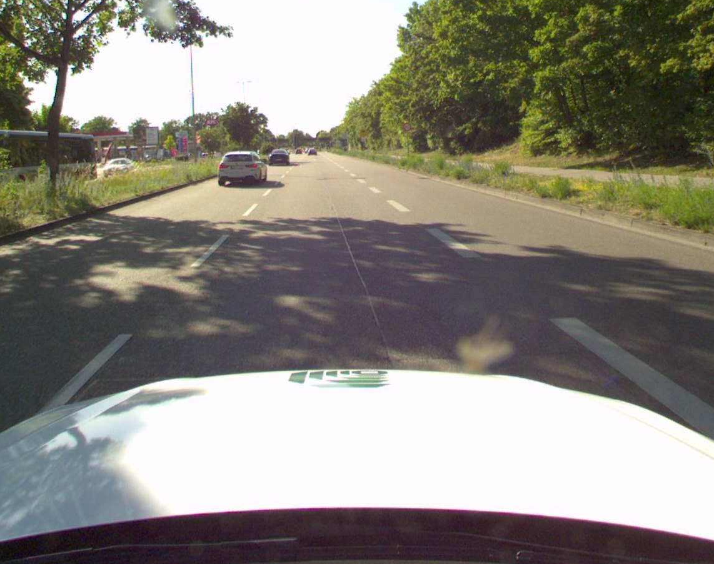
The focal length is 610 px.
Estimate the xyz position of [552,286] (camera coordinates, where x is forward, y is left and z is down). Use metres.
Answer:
(6.66, -2.04, 0.01)

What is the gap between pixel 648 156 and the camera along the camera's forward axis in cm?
2068

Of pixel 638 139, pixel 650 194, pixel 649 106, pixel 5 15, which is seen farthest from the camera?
pixel 638 139

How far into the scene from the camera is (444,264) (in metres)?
8.00

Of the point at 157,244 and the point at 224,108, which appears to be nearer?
the point at 157,244

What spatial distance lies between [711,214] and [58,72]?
16.6 metres

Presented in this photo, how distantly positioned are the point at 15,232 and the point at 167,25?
10.5 meters

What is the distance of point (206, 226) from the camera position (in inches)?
481

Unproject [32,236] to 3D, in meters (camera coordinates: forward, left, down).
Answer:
(11.23, 6.09, -0.84)

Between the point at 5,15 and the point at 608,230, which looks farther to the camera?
the point at 5,15

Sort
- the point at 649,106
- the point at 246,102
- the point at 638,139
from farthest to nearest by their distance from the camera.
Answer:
1. the point at 246,102
2. the point at 638,139
3. the point at 649,106

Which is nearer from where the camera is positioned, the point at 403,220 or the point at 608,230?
the point at 608,230

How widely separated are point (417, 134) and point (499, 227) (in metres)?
50.3

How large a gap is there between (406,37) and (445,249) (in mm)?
43705

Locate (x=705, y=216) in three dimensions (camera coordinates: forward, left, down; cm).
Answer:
(956, -533, -103)

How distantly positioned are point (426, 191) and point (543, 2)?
24.1ft

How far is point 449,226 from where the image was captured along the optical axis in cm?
1141

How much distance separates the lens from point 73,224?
502 inches

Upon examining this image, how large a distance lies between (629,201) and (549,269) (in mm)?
5482

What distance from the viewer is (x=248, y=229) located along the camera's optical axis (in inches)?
456

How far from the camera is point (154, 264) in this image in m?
8.29

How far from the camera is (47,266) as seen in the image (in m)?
8.24

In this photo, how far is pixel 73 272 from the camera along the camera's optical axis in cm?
785
